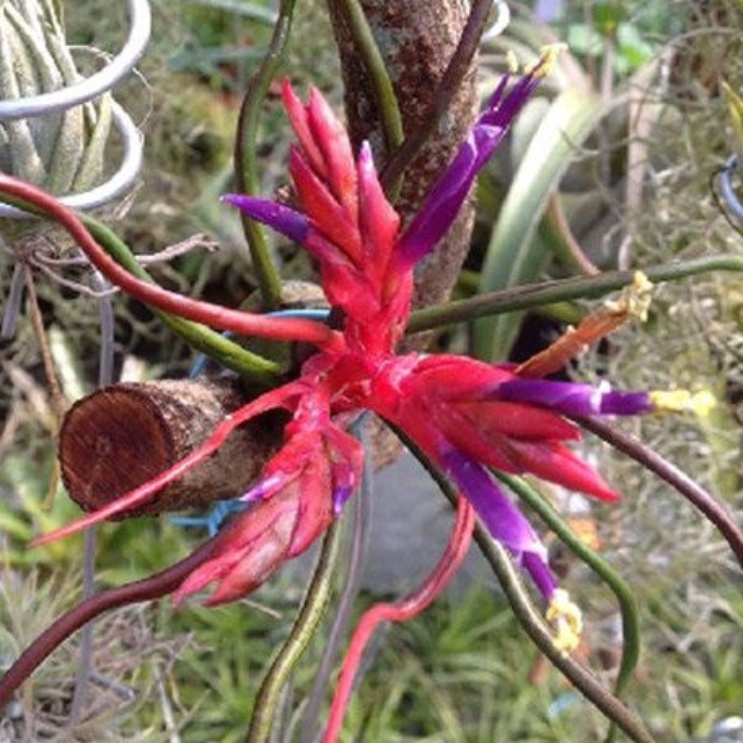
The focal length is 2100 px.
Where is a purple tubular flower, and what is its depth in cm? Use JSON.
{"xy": [463, 171], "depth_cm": 40.7}
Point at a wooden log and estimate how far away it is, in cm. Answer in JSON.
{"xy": [162, 440], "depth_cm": 45.7}
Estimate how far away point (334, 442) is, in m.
0.41
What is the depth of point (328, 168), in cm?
41.2
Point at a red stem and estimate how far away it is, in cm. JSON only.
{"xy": [178, 468], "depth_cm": 39.3}
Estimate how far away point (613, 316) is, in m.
0.39
